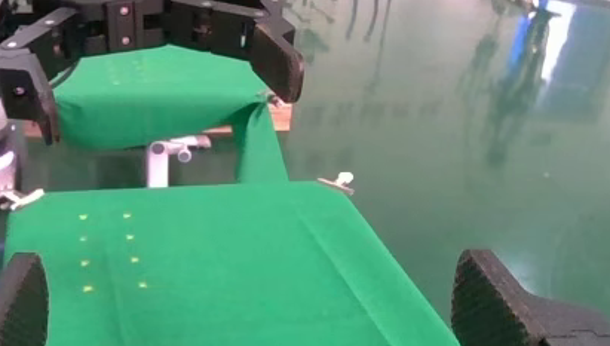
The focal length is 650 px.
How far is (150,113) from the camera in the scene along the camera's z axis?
160.0cm

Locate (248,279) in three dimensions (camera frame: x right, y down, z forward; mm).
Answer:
(-85, 157, 940)

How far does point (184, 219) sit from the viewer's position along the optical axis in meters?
1.073

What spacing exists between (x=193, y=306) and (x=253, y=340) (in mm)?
104

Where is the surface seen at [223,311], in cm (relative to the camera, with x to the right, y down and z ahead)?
(-11.3, 18.9, 87.0)

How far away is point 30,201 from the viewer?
1077 mm

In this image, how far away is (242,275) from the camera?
94.8cm

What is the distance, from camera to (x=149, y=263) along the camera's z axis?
3.113 ft

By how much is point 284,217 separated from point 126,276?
301 mm

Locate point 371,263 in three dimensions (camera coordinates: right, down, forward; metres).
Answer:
(0.099, 0.140, 1.009)

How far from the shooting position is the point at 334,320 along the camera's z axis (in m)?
0.879

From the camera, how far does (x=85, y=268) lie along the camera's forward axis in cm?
92.0

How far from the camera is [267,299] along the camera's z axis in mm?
907

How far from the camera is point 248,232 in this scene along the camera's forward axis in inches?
41.50
